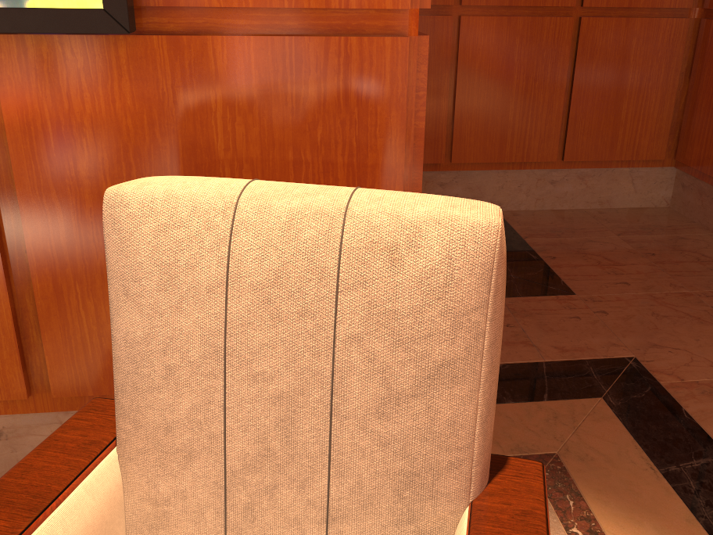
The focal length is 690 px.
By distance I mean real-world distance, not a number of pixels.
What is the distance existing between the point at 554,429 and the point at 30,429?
139 cm

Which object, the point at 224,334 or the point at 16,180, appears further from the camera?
the point at 16,180

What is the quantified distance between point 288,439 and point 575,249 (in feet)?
8.90

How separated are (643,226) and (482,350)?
313cm

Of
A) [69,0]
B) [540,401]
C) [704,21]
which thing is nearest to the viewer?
[69,0]

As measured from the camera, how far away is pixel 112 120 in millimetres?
1292

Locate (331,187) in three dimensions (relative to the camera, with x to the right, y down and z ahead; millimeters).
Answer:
(-33, -107, 925)

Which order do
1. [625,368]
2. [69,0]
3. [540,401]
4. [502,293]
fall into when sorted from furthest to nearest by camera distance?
[625,368] → [540,401] → [69,0] → [502,293]

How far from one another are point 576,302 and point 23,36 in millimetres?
2249

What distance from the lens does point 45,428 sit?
1.58 metres

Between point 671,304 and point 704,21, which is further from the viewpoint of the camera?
point 704,21

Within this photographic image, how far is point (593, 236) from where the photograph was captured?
3.52 metres

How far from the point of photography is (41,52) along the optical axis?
48.6 inches

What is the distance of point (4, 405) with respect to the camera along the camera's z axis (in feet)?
5.00

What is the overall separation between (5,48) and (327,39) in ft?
1.87

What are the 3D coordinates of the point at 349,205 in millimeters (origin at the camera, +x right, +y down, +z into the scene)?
(-9, -79, 878)

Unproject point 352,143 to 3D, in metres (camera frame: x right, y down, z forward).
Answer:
(-0.01, -0.25, 1.36)

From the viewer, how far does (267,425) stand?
3.04 feet

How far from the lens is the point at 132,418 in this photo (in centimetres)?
99

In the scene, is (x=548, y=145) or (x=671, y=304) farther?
(x=548, y=145)

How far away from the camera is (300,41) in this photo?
1.28 metres

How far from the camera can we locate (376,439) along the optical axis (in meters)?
0.90

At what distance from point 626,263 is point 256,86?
94.9 inches
